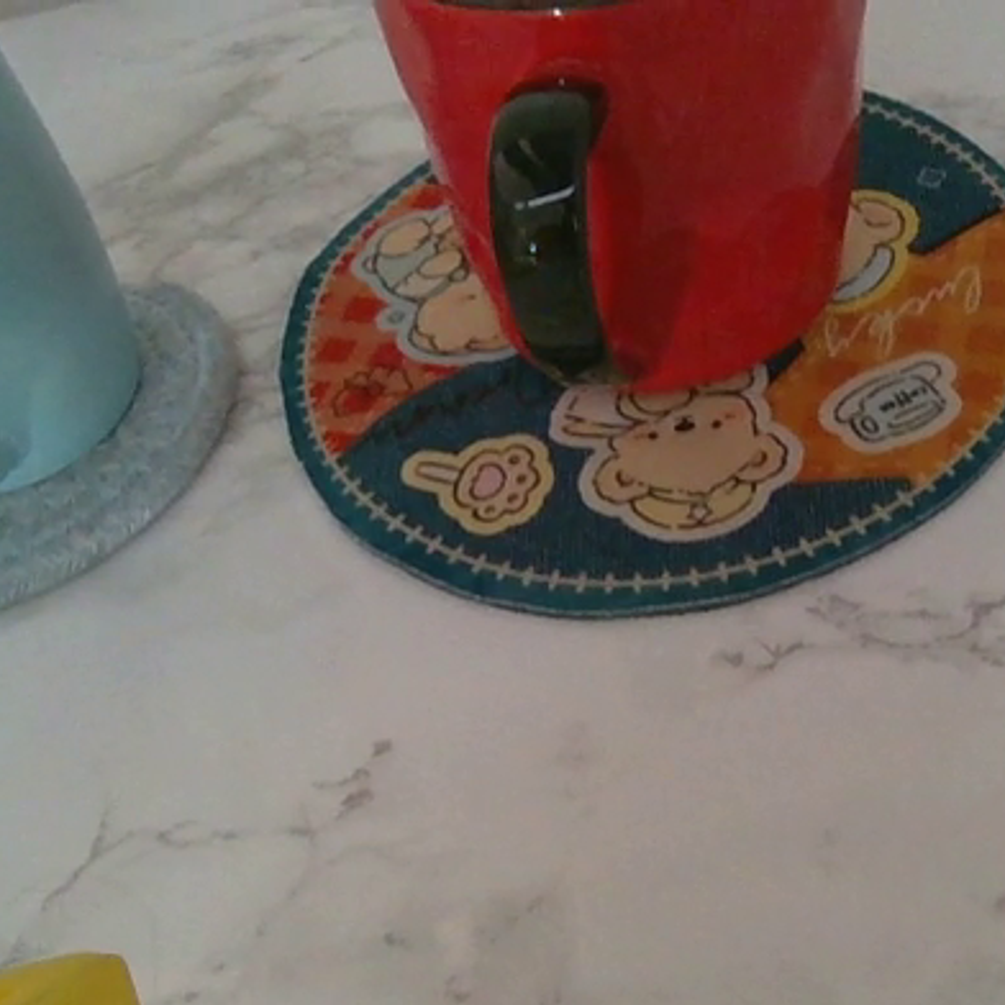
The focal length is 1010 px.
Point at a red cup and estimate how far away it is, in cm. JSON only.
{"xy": [642, 155], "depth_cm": 16.3}
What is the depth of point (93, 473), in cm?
22.8
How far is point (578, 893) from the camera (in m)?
0.165
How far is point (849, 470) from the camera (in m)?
0.201
